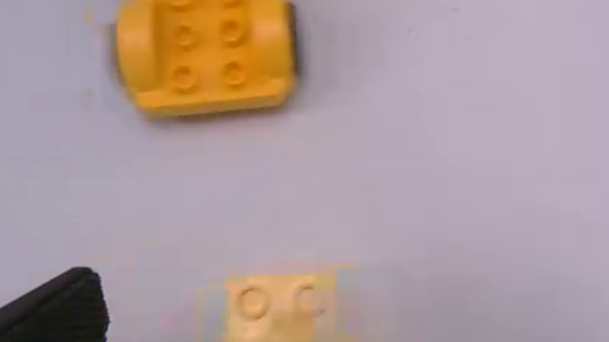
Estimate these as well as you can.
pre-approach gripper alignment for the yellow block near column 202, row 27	6 cm to the left; 1 cm up
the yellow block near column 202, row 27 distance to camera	19 cm
